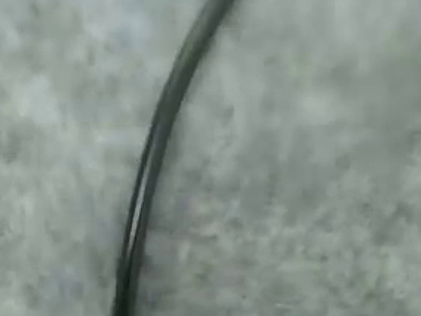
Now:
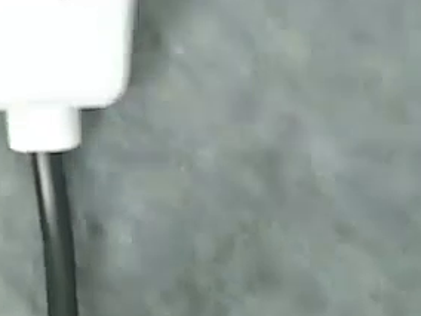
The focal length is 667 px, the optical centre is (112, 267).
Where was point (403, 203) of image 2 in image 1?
out of view
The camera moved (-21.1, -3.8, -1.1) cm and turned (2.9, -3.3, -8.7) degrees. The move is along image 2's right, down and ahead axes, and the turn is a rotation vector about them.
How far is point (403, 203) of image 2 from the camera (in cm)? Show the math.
In image 1: out of view, so can't triangulate
Depth by eye ≈ 11.7 cm
